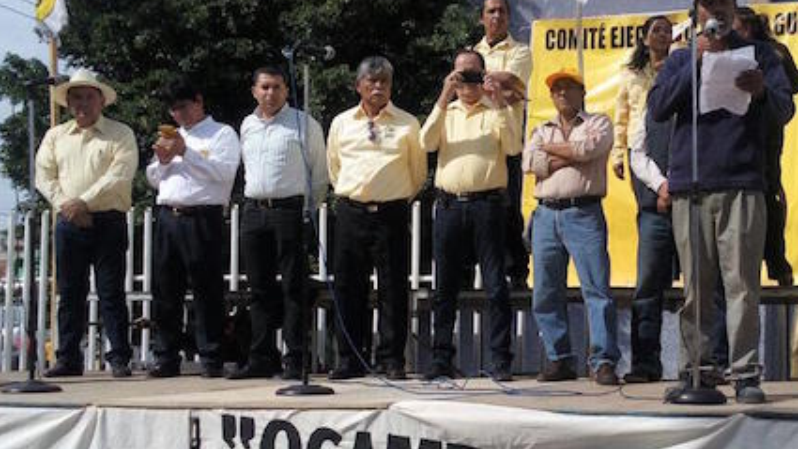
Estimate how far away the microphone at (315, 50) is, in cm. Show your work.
Opposite edges: (281, 49), (336, 51)
True size parallel to the image plane ≈ 26.8 cm
Size in the image = √((336 - 281)² + (51 - 49)²) = 55 px
Focal length ≈ 1190 px
Distance = focal length × true size / size in the image = 1190 × 26.8 / 55 = 579.9 cm
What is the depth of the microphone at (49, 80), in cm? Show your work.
Opposite edges: (24, 83), (70, 80)
True size parallel to the image plane ≈ 26.9 cm
Size in the image = √((70 - 24)² + (83 - 80)²) = 46 px
Distance = focal length × true size / size in the image = 1190 × 26.9 / 46 = 695.9 cm
